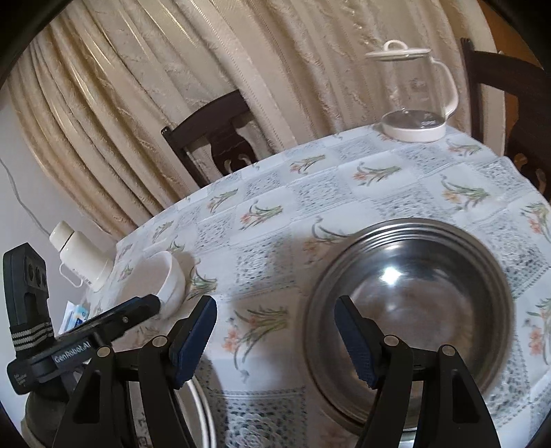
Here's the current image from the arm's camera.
(1) Distance of the round stainless-steel bowl at (413,310) relative to point (285,118)? Reply in plain English.
Solution: About 59.1 cm.
(2) Report the point-to-point distance between point (268,153) and point (242,179). Reply in plain English.
Solution: The distance is about 35.0 cm.
(3) How far back from the lens is point (289,83)? Reply in plain English.
Solution: The camera is 46.6 cm from point (289,83).
(4) Point (362,121) and point (348,188): distance? Reply in plain English.
Solution: Just about 55.7 cm.
(5) what is distance between point (289,83) and point (188,126)
Reply in plain English.
Solution: Straight line: 40.2 cm.
(6) Estimate the camera's range to the round stainless-steel bowl at (413,310). Reply in plain English.
Solution: It's about 14.7 cm away.
